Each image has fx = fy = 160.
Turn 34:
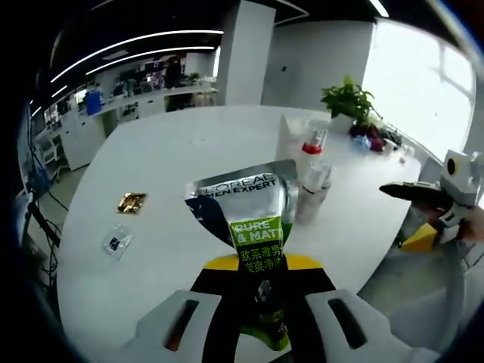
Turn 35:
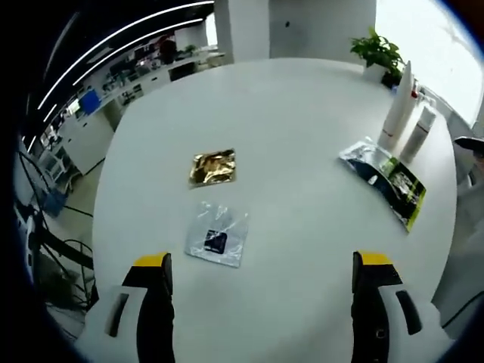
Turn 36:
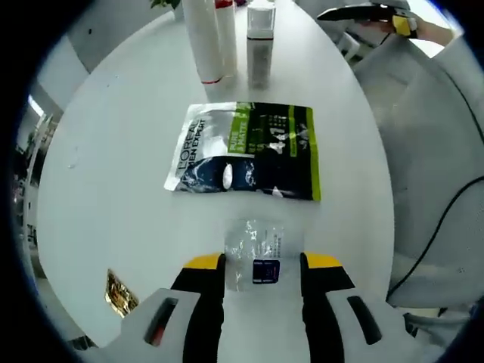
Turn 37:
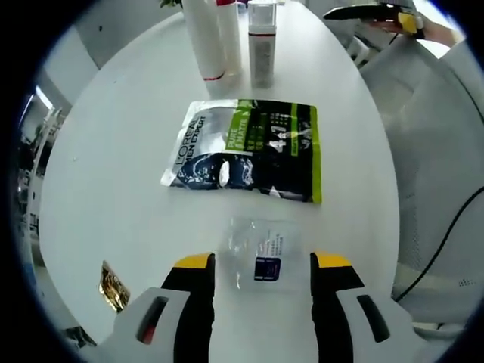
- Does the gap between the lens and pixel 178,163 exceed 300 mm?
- No.
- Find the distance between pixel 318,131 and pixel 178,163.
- 158 mm.
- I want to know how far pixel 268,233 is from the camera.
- 136 mm.
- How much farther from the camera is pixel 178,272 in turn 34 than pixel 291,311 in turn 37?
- 77 mm.
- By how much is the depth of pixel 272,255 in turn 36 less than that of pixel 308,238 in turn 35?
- 32 mm.
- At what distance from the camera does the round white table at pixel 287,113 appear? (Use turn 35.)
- 298 mm.
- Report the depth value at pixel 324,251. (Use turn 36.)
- 140 mm.
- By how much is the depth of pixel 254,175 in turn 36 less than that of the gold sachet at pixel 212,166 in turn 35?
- 64 mm.
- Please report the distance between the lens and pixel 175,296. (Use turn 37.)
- 56 mm.
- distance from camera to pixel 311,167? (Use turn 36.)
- 161 mm.
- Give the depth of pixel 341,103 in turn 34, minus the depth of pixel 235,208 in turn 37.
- 602 mm.
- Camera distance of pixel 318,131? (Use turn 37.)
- 166 mm.
